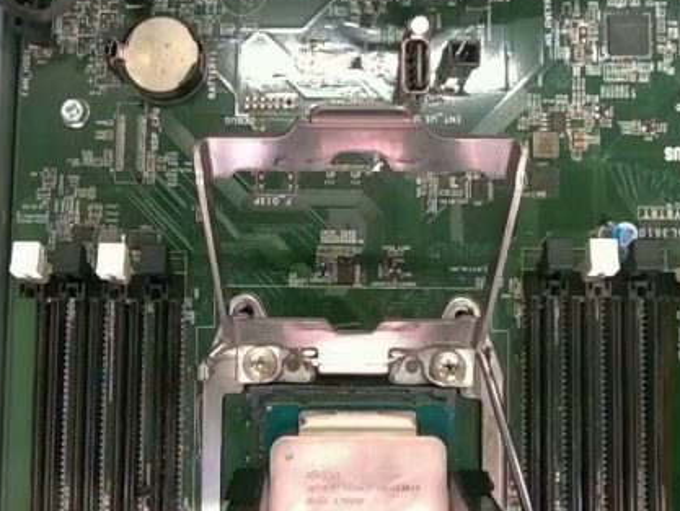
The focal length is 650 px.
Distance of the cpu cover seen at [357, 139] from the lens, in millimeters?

169 mm.

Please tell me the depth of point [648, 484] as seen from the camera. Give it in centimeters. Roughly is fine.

16 cm.

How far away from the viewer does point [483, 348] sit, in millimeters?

164 mm.

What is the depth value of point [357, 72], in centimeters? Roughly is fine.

17 cm.

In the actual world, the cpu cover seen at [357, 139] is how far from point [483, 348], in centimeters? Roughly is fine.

6 cm.

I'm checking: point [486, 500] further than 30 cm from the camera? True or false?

False.

